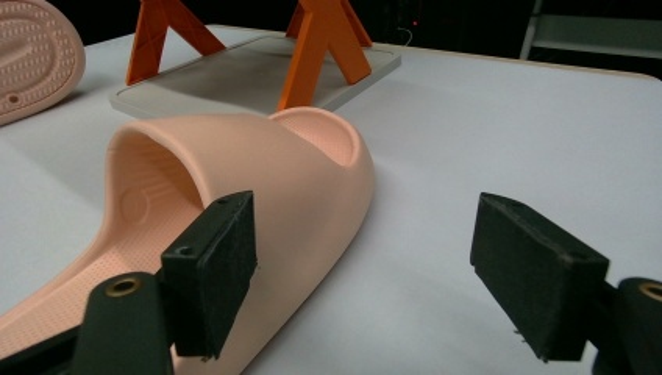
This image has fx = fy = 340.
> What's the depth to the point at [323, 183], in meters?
0.165
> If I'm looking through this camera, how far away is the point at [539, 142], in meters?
0.255
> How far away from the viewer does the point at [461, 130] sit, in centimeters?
27.9
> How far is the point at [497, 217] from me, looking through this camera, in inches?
3.5
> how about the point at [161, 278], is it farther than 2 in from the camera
yes
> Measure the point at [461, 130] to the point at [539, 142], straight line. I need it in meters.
0.057
